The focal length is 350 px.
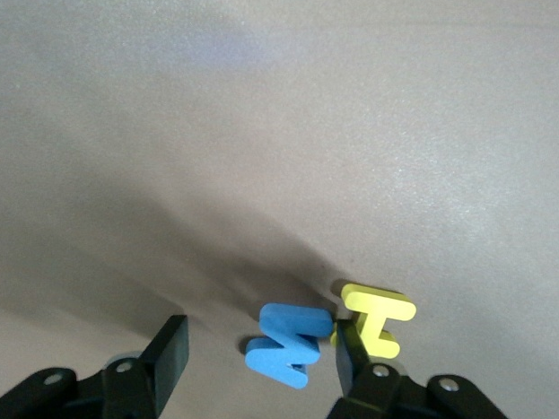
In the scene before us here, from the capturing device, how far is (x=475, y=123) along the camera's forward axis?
0.134 m

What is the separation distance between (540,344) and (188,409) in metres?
0.172

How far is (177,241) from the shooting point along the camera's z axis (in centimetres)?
14.3

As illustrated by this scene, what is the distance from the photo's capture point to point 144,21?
0.120 m

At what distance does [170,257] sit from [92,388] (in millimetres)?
53

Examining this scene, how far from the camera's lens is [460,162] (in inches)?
5.43

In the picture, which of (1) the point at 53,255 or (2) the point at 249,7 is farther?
(1) the point at 53,255

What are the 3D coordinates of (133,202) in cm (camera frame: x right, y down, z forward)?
(-5.8, -0.3, 13.8)

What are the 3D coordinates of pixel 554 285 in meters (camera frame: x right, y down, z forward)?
(0.125, 0.035, 0.155)

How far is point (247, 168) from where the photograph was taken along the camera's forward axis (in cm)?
13.6

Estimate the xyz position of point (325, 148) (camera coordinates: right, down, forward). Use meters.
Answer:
(0.018, -0.024, 0.135)

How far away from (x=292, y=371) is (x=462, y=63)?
14.4 centimetres

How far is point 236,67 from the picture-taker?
0.125 m

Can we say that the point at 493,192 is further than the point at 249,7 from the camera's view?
Yes

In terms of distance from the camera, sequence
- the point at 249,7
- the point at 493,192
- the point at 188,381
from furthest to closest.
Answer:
1. the point at 188,381
2. the point at 493,192
3. the point at 249,7

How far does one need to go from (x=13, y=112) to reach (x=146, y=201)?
0.056 metres

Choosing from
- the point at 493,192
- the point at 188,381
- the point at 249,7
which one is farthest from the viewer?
the point at 188,381

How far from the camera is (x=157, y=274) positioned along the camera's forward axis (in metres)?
0.146

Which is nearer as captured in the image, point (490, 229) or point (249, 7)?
point (249, 7)

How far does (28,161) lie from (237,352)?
0.116m

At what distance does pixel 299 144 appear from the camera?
13.4cm

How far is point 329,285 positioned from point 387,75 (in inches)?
3.45

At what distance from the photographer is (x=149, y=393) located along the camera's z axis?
92 mm
